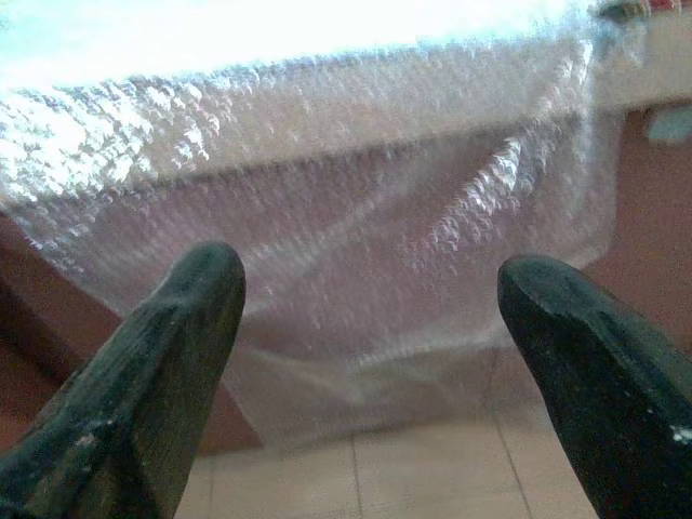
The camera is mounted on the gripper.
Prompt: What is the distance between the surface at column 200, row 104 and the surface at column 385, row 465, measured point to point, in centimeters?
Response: 76.9 centimeters

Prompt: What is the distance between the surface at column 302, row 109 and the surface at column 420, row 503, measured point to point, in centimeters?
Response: 76.7 centimeters

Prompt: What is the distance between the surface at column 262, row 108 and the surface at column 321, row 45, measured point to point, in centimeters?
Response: 6.0 centimeters

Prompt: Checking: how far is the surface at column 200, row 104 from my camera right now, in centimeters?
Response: 30.3 centimeters

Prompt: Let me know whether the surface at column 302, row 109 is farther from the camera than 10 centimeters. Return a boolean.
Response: True

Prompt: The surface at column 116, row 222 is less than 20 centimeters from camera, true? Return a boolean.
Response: False

